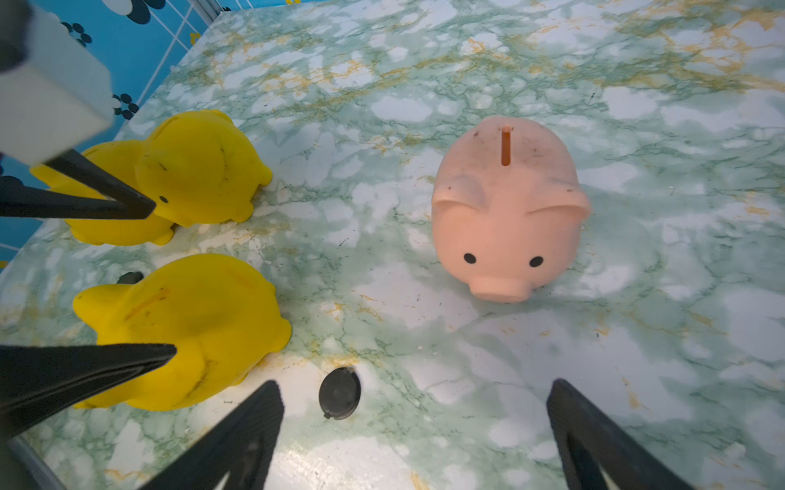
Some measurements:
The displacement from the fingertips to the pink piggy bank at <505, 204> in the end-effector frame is 5.2 centimeters right, 3.7 centimeters up and 7.9 centimeters forward.
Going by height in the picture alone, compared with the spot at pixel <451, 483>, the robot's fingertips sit higher.
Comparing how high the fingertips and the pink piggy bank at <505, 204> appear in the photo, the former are lower.
